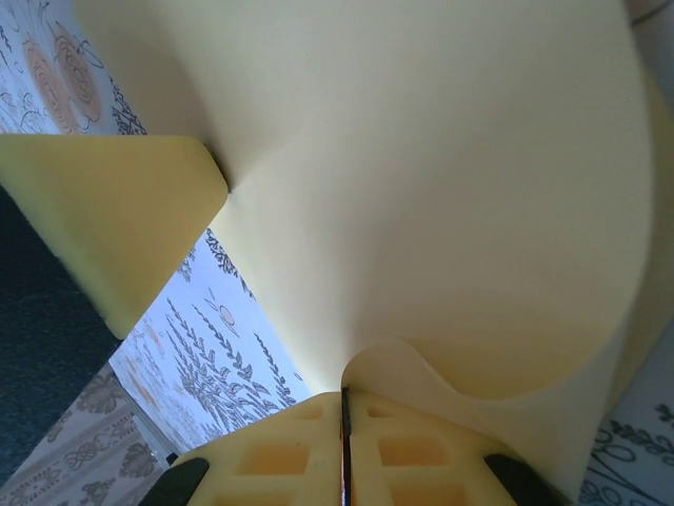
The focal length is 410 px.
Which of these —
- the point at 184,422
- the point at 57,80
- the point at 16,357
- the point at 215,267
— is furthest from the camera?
the point at 184,422

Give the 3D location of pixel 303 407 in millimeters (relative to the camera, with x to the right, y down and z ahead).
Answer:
(-7, 30, 81)

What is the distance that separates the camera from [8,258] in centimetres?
5.8

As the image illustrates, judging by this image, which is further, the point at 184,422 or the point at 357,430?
the point at 184,422

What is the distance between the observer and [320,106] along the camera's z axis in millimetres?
62

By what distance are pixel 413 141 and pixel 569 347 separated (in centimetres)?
3.2

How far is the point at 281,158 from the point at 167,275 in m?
0.029

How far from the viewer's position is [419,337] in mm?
69

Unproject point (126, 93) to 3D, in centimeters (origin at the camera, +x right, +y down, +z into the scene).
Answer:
(-5.7, -4.3, 11.0)

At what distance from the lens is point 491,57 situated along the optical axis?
0.042 m

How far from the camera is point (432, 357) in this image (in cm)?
6.9

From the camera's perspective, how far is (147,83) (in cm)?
9.8

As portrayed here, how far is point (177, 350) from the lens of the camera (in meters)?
0.207

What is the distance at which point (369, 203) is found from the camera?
0.064 m

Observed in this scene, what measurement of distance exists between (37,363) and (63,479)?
2.338ft

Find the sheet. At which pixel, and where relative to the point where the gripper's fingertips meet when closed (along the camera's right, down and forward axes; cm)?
(442,179), offset (1.2, -4.5, -4.1)

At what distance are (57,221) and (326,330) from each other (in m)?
0.054

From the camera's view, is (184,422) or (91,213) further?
(184,422)
